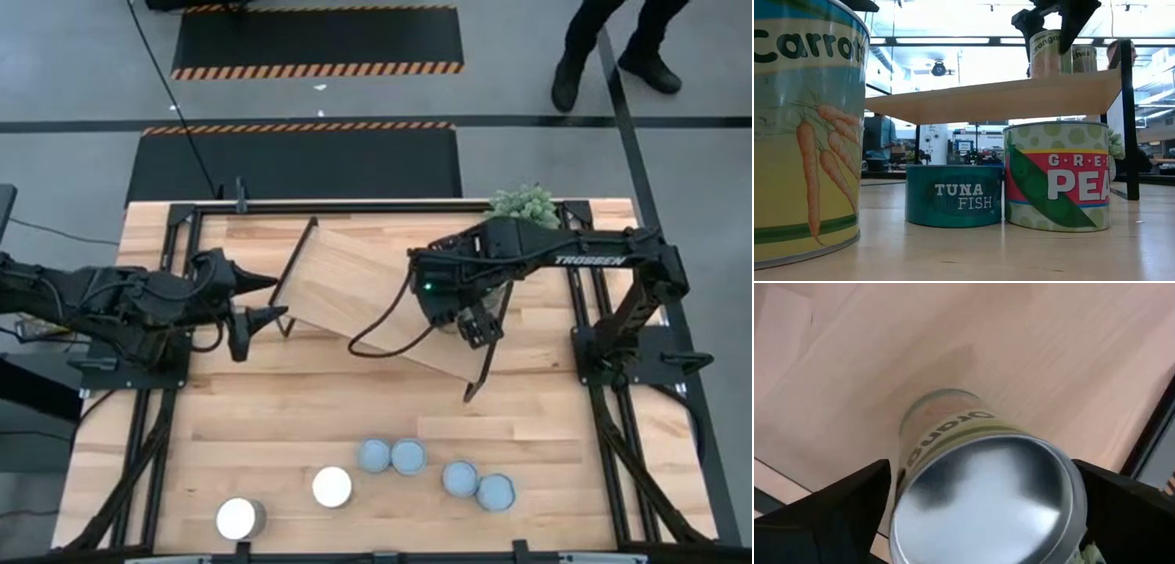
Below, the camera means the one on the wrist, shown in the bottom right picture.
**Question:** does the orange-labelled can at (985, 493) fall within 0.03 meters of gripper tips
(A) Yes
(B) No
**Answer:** A

